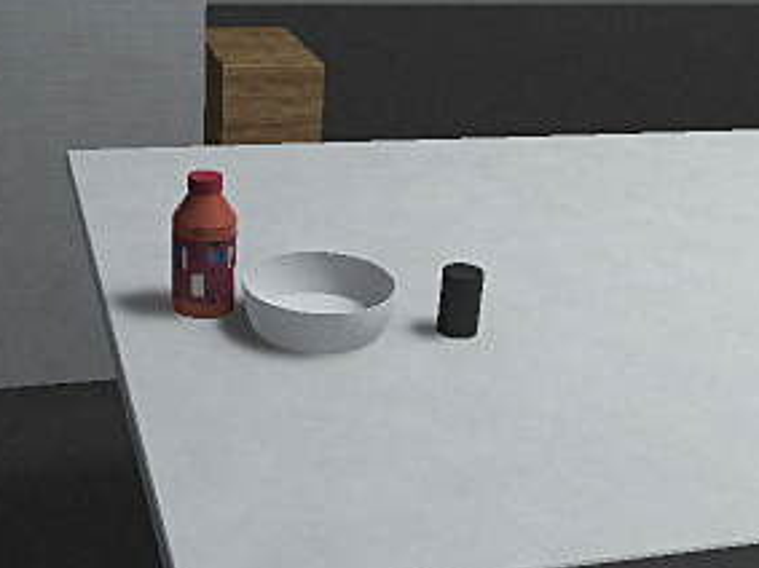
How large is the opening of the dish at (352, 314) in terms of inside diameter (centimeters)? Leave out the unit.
13.4
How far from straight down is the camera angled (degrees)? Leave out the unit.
66
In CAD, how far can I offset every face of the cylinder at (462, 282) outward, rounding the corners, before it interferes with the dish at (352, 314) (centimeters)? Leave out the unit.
3.9
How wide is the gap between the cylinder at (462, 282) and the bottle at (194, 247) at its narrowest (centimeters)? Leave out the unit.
18.5
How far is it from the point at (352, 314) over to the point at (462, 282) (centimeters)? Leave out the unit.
10.6
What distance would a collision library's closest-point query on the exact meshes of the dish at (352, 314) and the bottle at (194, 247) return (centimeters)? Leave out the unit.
1.1
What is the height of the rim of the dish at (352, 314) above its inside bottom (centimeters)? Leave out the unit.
3.9
